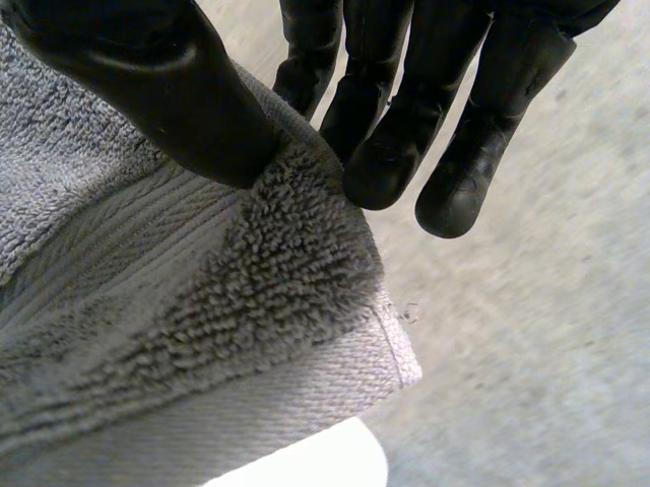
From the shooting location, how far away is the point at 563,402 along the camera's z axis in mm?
632

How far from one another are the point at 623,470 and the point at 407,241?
0.488 m

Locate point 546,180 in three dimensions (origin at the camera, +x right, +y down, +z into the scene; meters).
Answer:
(0.339, -0.091, 0.599)

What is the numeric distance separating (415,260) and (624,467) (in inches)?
17.87

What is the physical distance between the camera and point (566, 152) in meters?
0.587

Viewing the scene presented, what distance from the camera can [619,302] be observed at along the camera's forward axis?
1.950 feet

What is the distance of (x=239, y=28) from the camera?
691 mm

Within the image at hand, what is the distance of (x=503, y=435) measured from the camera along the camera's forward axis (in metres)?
0.663

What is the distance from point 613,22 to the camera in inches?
21.79

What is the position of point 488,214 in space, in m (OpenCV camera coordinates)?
(0.261, -0.040, 0.626)

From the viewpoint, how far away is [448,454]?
2.265 feet

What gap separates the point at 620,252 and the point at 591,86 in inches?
9.64

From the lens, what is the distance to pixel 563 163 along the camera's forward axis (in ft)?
1.937

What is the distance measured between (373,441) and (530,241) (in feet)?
1.425

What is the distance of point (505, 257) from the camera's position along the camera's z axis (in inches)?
24.73

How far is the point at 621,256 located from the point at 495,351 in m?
0.234

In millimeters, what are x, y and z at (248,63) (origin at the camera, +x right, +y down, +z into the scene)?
(-127, -308, 694)

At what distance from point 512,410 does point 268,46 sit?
0.736 metres
